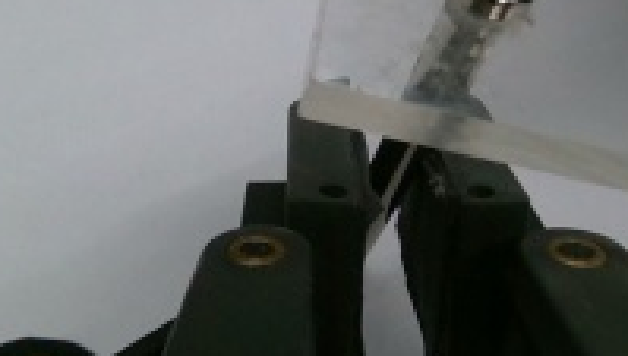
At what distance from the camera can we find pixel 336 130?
97 mm

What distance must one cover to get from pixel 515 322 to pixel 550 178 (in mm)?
65

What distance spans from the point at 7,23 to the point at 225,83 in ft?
0.174

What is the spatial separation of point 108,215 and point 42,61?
4.3 centimetres

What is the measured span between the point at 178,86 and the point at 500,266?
89mm

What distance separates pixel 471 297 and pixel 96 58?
0.104 metres

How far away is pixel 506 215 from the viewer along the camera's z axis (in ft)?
0.261

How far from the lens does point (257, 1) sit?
0.525 feet

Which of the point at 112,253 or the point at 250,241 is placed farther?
the point at 112,253

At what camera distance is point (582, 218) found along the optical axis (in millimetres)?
132

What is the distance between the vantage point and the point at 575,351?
61 mm

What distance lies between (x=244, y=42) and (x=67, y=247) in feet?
0.192

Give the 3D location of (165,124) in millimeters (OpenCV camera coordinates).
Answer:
(-31, -11, 142)

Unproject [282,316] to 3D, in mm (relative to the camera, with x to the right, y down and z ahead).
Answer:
(-3, 13, 64)

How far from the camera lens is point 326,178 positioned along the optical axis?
0.277 feet

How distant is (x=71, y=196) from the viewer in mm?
133

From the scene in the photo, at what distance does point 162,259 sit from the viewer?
12.7 centimetres

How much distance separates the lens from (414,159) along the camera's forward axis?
0.095m

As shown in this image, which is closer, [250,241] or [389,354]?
[250,241]

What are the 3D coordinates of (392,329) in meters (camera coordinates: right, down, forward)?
(0.014, 0.026, 0.121)

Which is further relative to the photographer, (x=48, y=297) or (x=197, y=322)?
(x=48, y=297)
